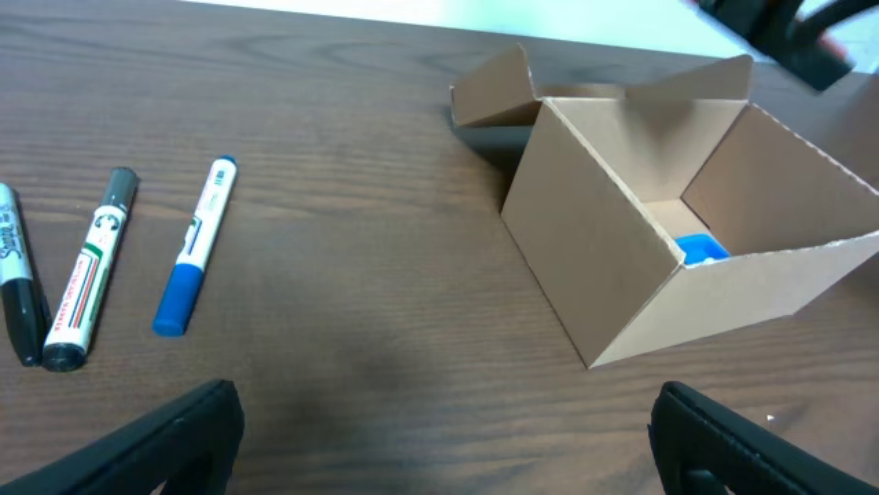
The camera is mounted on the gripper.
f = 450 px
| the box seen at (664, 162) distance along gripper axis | 29.2cm. |
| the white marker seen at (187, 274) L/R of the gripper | Left. |
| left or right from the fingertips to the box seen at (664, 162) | Right. |
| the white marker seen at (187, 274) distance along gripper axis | 14.0cm. |
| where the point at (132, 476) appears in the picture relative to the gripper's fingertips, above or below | Below. |
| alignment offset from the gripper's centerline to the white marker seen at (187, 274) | Left by 13.8cm, then down by 4.7cm. |
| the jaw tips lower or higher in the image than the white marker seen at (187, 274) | Lower. |
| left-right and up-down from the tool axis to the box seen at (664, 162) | Right by 18.4cm, then down by 2.6cm. |
